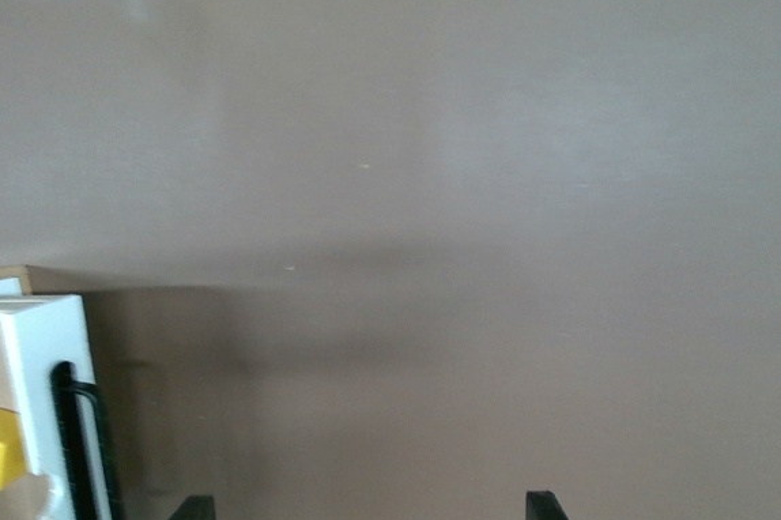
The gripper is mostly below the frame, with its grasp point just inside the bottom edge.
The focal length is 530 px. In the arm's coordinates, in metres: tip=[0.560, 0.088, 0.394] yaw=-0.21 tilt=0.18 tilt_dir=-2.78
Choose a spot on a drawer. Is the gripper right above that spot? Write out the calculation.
Drawer: pixel (38, 358)
Where the gripper would land: (448, 286)
Offset right in the image: about -0.351 m
Offset up in the image: about -0.042 m
Image right, in the arm's axes = (cos(yaw), sin(yaw)) = (cos(-0.21), sin(-0.21)) = (0.978, -0.208)
Image up, in the arm's axes = (-sin(yaw), cos(yaw)) = (0.208, 0.978)
Move = offset right * image right + offset up * image up = -0.351 * (0.978, -0.208) + (-0.042) * (0.208, 0.978) = (-0.352, 0.032) m
Target = tip + move = (0.560, 0.088) + (-0.352, 0.032) = (0.208, 0.120) m
Length of the move = sqrt((-0.352)^2 + 0.032^2) = 0.353 m
Lined up (within 0.02 m)? 0.353 >= 0.02, so no
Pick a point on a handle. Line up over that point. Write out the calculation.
Handle: pixel (68, 388)
Where the gripper would land: (448, 286)
Offset right in the image: about -0.329 m
Offset up in the image: about -0.070 m
Image right, in the arm's axes = (cos(yaw), sin(yaw)) = (cos(-0.21), sin(-0.21)) = (0.978, -0.208)
Image up, in the arm's axes = (-sin(yaw), cos(yaw)) = (0.208, 0.978)
Move = offset right * image right + offset up * image up = -0.329 * (0.978, -0.208) + (-0.070) * (0.208, 0.978) = (-0.336, 0.000) m
Target = tip + move = (0.560, 0.088) + (-0.336, 0.000) = (0.224, 0.088) m
Length of the move = sqrt((-0.336)^2 + 0.000^2) = 0.336 m
Lined up already (within 0.02 m)? 0.336 >= 0.02, so no
